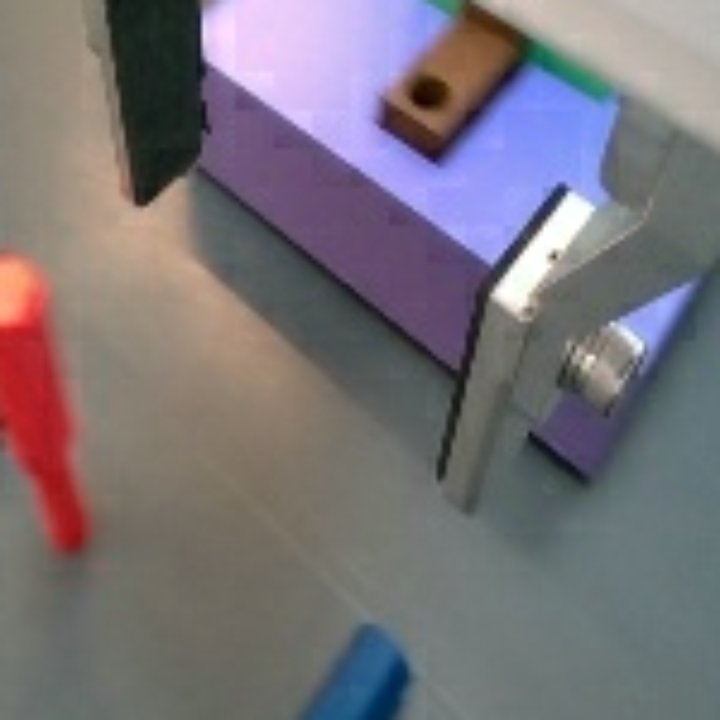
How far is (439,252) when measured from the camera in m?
0.31

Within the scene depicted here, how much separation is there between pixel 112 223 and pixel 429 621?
0.21m

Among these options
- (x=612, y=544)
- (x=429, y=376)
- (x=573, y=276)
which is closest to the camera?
(x=573, y=276)

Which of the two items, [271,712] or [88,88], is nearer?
[271,712]

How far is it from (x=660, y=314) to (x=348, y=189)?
0.13m

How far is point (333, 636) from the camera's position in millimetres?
268

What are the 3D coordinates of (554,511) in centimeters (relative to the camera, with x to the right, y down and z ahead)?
(7.6, 4.6, 30.7)

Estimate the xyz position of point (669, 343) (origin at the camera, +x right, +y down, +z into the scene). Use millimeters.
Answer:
(137, -5, 357)

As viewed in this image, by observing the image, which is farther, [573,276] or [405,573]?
[405,573]

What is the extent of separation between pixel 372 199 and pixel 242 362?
76 mm

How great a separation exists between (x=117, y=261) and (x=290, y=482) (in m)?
0.12

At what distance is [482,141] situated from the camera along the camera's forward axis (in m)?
0.33

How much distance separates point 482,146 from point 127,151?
196 millimetres

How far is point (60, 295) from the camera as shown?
33.8 centimetres

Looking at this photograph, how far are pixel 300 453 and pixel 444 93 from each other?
0.13m

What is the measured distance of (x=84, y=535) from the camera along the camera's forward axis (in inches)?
10.69

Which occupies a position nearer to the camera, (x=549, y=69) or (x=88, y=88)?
(x=549, y=69)

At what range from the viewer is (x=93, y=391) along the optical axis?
1.025 feet

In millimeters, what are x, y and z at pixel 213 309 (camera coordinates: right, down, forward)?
(-68, -17, 342)

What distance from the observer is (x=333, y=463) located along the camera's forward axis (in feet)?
1.01

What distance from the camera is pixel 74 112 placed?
405mm

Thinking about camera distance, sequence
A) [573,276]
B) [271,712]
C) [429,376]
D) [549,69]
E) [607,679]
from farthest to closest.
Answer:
[549,69]
[429,376]
[607,679]
[271,712]
[573,276]

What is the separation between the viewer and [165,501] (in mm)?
289
